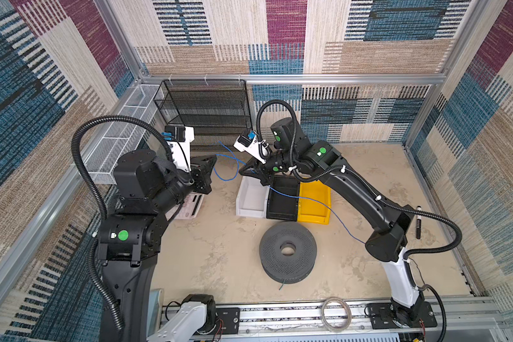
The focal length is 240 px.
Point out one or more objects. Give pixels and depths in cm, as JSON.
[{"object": "grey filament spool", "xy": [280, 267], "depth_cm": 78.4}, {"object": "clear tubing coil", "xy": [331, 329], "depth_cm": 70.8}, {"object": "aluminium base rail", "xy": [330, 327], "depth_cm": 71.2}]
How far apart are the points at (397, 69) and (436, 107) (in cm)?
25.5
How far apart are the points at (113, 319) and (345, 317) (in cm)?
66.2
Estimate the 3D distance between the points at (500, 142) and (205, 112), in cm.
111.1
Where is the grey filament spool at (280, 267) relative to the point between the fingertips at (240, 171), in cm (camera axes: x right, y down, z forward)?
11.5, 31.4, 8.6
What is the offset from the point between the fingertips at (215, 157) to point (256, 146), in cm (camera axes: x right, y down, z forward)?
9.8, -2.8, 2.3
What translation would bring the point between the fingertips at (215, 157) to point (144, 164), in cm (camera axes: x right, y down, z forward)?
-5.4, 2.2, -20.4
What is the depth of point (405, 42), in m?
0.896
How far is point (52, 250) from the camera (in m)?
0.586
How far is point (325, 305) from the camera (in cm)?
76.4
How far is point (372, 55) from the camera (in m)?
0.937
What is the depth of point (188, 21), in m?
0.814
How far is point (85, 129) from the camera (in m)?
0.359
